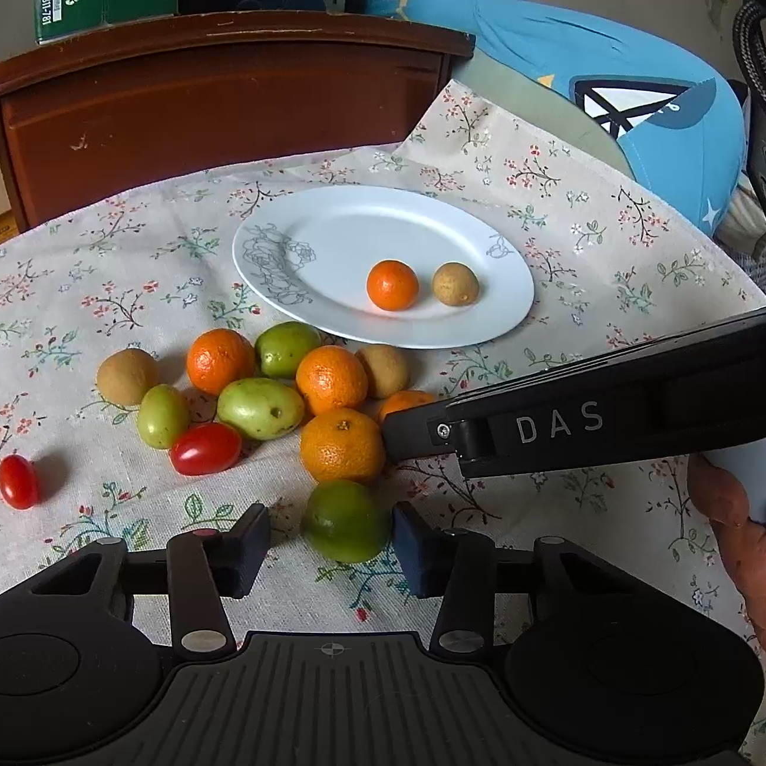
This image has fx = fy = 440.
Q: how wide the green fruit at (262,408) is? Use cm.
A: About 2.6 cm, judging by the image.
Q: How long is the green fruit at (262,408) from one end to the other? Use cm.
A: I'd put the green fruit at (262,408) at 3.7 cm.
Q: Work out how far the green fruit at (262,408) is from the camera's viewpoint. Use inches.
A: Maybe 7.1 in.
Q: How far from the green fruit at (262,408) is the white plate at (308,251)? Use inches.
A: That's roughly 5.9 in.
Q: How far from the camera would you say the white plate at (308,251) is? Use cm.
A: About 28.6 cm.
